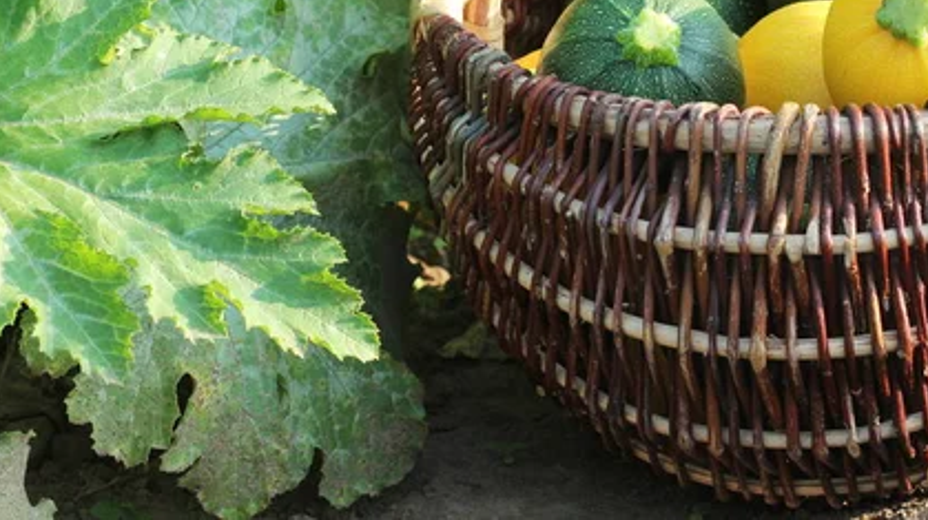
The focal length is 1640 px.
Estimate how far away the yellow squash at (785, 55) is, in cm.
228.1
